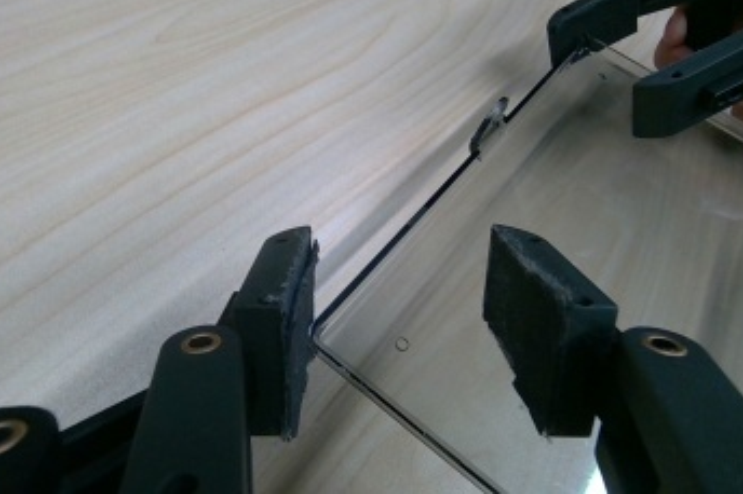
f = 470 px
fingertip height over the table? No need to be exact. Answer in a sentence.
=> The drop is 35 mm.
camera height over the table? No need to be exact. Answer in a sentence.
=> The camera is at 128 mm.
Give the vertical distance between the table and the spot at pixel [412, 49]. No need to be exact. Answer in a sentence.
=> Its height is 0 mm.
